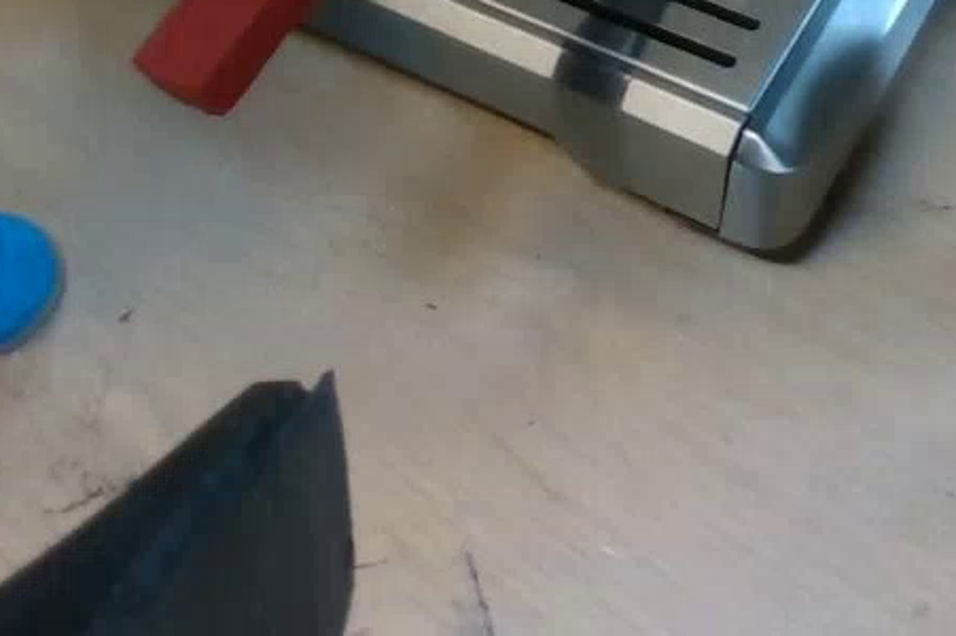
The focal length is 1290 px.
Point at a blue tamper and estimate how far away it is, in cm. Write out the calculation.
Position in the image: (5, 276)
Opposite edges: (18, 215), (18, 346)
Size in pixels = 346 - 215 = 131 px
True size ~ 4.6 cm
Distance from the camera = focal length * true size / size in pixels = 1290 * 4.6 / 131 = 45.3 cm
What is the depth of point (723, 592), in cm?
37.9
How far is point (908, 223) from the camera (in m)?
0.434
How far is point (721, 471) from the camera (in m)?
0.397
